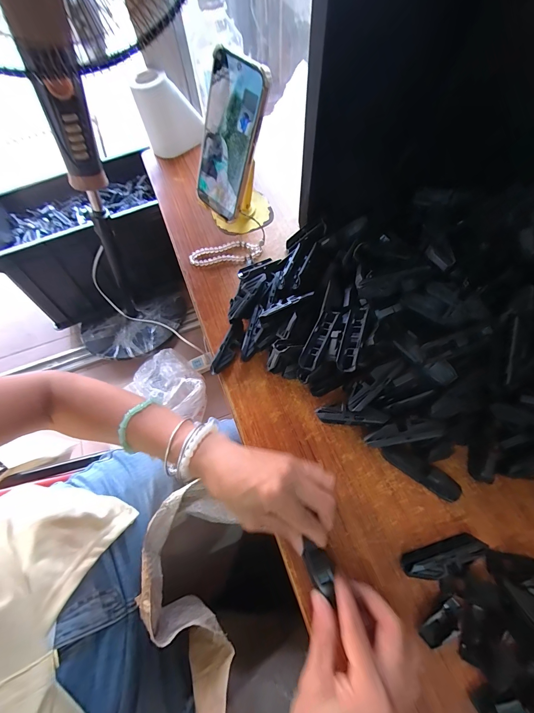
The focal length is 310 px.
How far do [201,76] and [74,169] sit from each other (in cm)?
34.1

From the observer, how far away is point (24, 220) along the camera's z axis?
101.2cm

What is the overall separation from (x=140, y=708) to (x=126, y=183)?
1345mm

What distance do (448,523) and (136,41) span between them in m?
0.721

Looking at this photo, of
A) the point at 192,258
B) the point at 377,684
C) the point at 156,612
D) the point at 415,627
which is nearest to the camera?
the point at 377,684

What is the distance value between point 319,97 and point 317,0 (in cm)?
6.6

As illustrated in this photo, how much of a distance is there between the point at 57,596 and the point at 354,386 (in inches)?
13.41

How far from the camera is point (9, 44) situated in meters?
0.357

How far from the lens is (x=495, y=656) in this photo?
0.239 metres

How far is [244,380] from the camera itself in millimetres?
361

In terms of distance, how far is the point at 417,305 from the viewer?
31.5 centimetres

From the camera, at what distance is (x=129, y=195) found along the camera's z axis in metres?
1.106

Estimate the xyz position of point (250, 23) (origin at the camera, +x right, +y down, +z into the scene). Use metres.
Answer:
(-0.086, -1.787, 1.640)

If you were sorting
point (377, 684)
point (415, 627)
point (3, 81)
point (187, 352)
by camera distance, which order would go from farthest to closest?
point (3, 81) → point (187, 352) → point (415, 627) → point (377, 684)

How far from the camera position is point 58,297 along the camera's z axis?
3.320 ft

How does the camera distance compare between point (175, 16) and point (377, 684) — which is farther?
point (175, 16)

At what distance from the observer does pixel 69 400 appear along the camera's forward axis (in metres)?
0.305

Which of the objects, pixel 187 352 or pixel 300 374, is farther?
pixel 187 352

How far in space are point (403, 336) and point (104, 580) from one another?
419mm

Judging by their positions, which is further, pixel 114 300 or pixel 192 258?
pixel 114 300

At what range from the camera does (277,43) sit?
1.802 m

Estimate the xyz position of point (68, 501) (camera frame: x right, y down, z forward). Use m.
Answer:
(-0.236, 0.172, 0.362)

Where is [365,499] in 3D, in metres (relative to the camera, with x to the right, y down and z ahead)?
(0.097, 0.139, 0.298)
